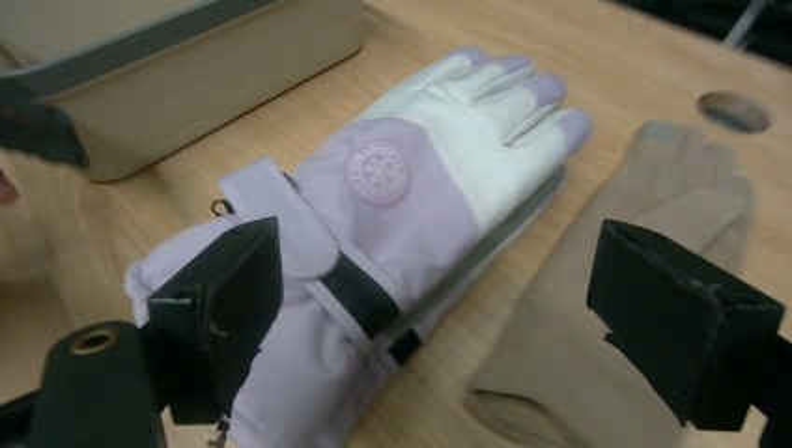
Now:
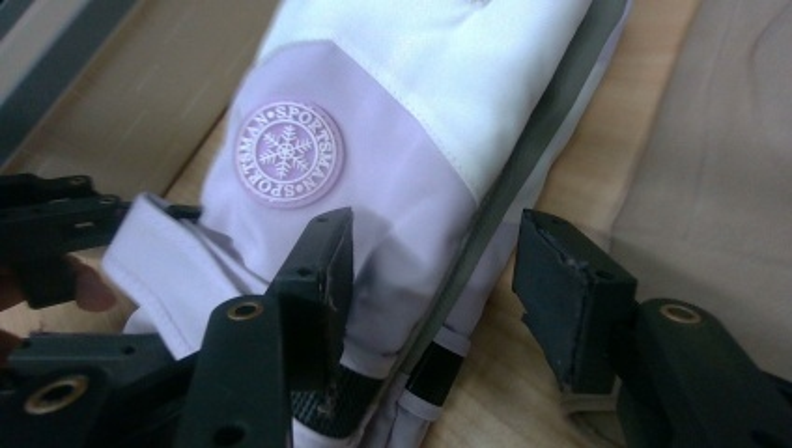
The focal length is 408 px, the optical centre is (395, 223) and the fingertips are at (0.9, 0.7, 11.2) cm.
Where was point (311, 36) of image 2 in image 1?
[413, 121]
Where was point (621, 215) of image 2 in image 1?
[526, 294]
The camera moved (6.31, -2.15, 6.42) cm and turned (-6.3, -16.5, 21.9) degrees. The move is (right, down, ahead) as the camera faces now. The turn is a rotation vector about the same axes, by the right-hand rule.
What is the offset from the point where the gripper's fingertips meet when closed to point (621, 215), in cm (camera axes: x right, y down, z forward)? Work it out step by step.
Same point in image 1: (526, 294)
Lens distortion: small
Without the rotation = (526, 294) rotated by (6.3, 16.5, -21.9) degrees = (681, 170)
Disparity in x = 681 - 621 = 60 px
Pixels from centre = 681 - 395 = 286 px
Depth = (focal length * move right - pixels from centre * move ahead) / disparity = (408 * 6.31 - 286 * 6.42) / 60 = (2574.48 - 1836.12) / 60 = 738.36 / 60 = 12.3 cm
Right of the camera = (x - centre x) * depth / focal length = (621 - 395) * 12.3 / 408 = 6.8 cm
Down from the camera = (y - centre y) * depth / focal length = (215 - 223) * 12.3 / 408 = -0.2 cm
From the fingertips = (right, down, depth) - fingertips = (6.8, -0.2, 12.3) - (0.9, 0.7, 11.2) = (5.9, -0.9, 1.1) cm
If I closed now, would that point be between the fingertips? no
